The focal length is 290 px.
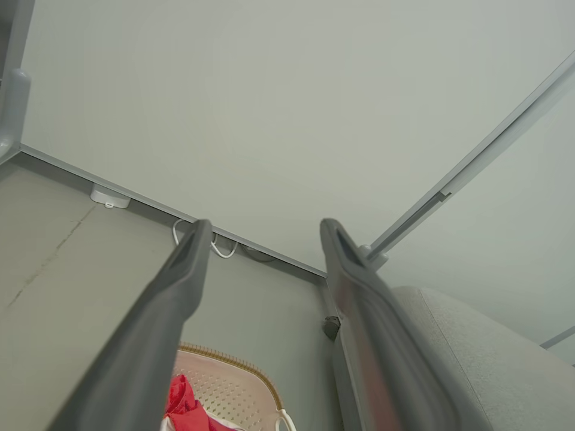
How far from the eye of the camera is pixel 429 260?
0.99 metres

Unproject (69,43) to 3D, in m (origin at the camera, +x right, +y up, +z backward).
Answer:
(-0.415, 0.329, -0.514)

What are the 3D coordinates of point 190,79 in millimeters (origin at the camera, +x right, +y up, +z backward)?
(-197, 280, -578)

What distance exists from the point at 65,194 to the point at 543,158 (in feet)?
4.06

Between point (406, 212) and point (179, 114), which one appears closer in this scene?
point (179, 114)

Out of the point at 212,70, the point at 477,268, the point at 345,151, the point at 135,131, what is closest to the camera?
the point at 212,70

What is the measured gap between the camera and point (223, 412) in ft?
1.65

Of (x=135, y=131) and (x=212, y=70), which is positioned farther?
(x=135, y=131)

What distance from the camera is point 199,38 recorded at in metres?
0.54

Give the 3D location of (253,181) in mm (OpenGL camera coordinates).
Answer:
(-87, 88, -738)

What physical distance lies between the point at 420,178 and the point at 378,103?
9.85 inches

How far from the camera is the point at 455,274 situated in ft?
3.40

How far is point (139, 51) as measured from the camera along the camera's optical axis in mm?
537

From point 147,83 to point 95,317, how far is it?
473mm

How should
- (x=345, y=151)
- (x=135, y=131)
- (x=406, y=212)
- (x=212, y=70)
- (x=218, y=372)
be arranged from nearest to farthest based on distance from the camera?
(x=218, y=372) → (x=212, y=70) → (x=135, y=131) → (x=345, y=151) → (x=406, y=212)

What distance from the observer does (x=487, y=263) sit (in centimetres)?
101.0

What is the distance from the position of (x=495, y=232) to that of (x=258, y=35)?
2.943 feet

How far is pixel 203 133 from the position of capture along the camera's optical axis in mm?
650

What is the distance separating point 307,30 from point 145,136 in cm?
41.0

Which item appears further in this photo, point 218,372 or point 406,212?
point 406,212

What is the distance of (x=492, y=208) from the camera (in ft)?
2.85

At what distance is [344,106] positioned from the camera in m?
0.65

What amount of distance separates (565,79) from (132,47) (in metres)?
0.95
